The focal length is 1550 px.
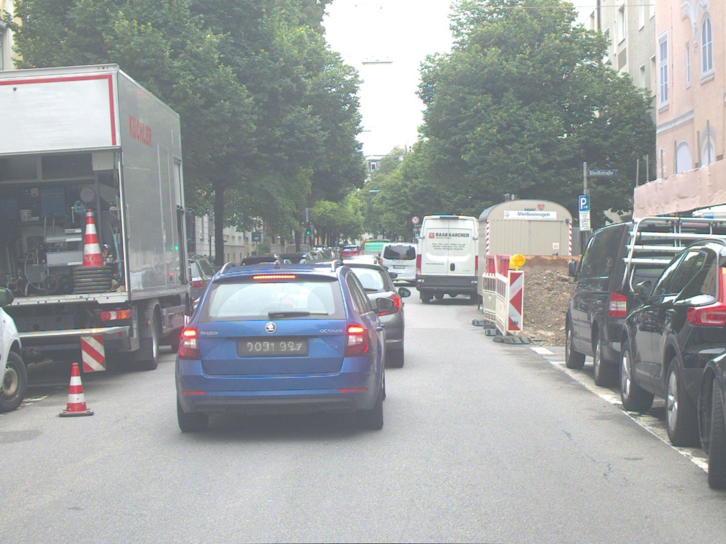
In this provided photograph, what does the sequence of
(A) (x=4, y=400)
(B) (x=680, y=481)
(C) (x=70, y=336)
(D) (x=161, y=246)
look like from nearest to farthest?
(B) (x=680, y=481) → (A) (x=4, y=400) → (C) (x=70, y=336) → (D) (x=161, y=246)

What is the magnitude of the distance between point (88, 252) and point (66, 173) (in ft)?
4.53

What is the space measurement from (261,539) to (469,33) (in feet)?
161

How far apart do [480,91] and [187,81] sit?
18.4m

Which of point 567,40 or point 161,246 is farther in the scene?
point 567,40

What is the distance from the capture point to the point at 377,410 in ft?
41.3

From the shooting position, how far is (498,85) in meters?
52.8

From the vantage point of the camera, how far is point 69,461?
1180 cm

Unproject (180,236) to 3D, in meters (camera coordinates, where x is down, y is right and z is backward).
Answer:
(-0.51, -2.65, -22.57)

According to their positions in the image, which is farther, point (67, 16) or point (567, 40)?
point (567, 40)

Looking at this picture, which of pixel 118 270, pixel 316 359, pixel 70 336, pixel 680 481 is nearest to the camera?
pixel 680 481

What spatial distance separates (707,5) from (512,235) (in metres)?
7.74

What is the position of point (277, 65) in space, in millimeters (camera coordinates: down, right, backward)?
(-4934, -2073, -37412)

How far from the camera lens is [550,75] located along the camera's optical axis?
51.6 m

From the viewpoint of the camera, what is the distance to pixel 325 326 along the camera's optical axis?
40.5 feet

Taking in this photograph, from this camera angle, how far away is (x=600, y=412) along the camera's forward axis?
593 inches

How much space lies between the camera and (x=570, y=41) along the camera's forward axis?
171ft

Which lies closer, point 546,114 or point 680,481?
point 680,481

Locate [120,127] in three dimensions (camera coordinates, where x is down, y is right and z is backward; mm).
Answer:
(-1769, -2979, -19059)

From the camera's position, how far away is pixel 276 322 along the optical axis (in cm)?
1234

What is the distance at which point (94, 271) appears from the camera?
70.8 ft

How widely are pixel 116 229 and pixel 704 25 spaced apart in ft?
83.8

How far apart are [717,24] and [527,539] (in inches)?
1259
